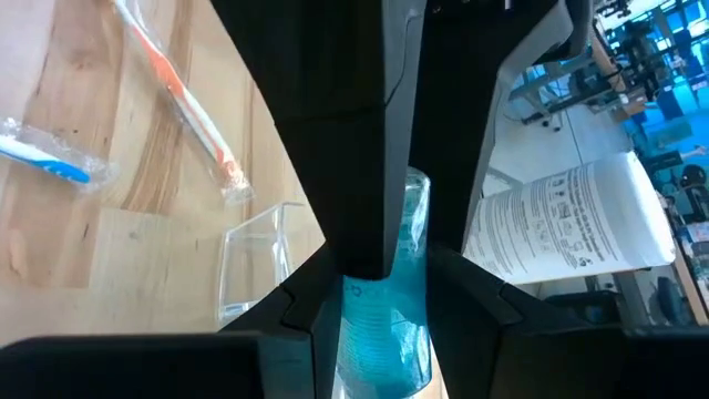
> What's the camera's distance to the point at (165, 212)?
By my estimate, the point at (165, 212) is 244 mm from the camera.
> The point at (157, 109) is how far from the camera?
The z-distance from the camera to the point at (157, 109) is 260 mm.
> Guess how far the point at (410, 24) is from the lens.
The picture puts the point at (410, 24) at a depth of 64 mm.
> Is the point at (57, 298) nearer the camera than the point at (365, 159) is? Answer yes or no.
no
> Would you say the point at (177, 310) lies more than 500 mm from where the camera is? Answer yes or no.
no
